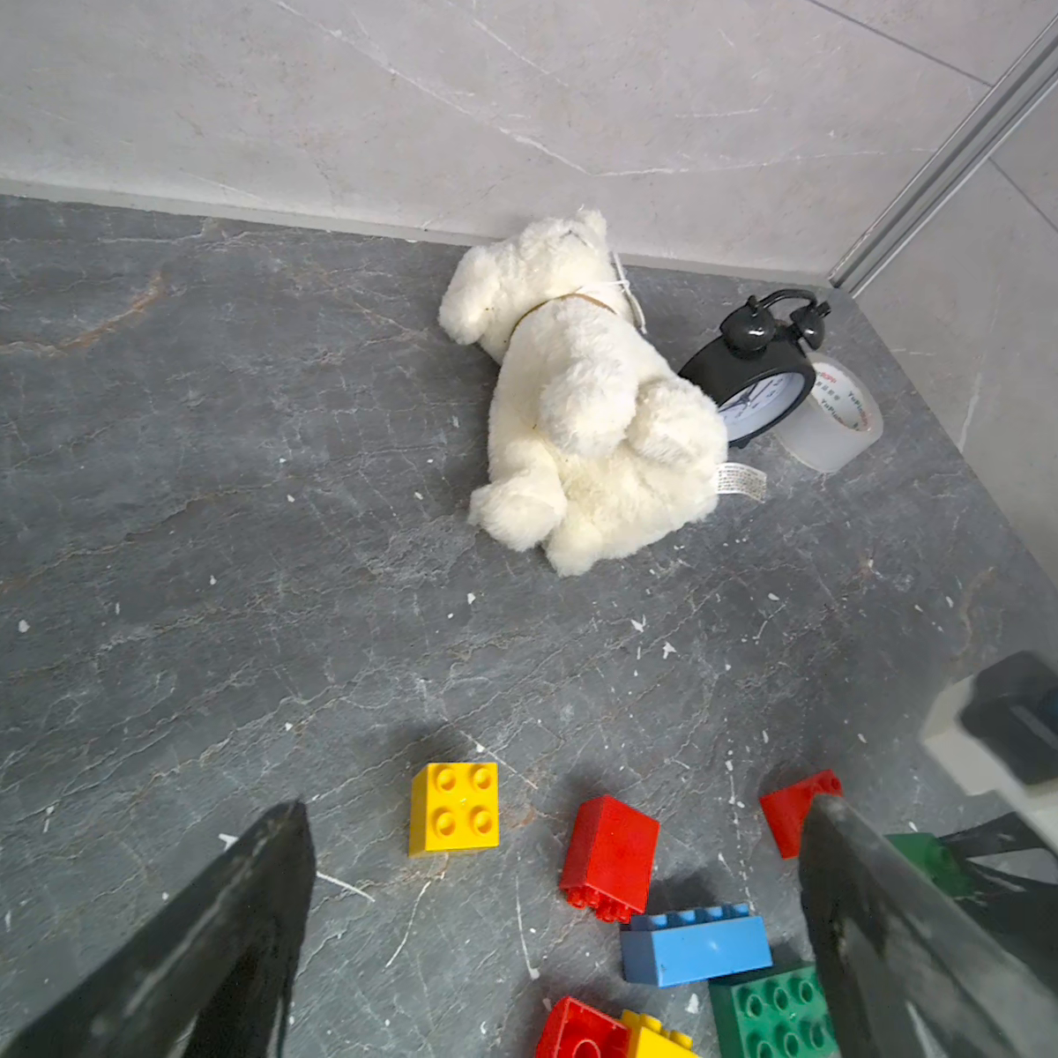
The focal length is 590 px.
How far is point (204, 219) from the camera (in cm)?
41.1
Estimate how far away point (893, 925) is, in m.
0.070
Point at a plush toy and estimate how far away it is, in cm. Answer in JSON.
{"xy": [607, 435], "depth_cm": 29.9}
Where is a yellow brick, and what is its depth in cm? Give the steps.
Pixel: (454, 791)
Opposite edges: (412, 809), (498, 806)
Size in pixels = sqrt((498 - 412)^2 + (809 - 806)^2) = 86 px
Actual size: about 3.8 cm
Distance = focal length * actual size / size in pixels = 590 * 3.8 / 86 = 26.1 cm
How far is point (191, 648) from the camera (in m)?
0.280
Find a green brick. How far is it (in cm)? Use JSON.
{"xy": [771, 1008], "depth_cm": 28.5}
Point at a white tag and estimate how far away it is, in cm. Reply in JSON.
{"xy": [742, 479], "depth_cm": 36.0}
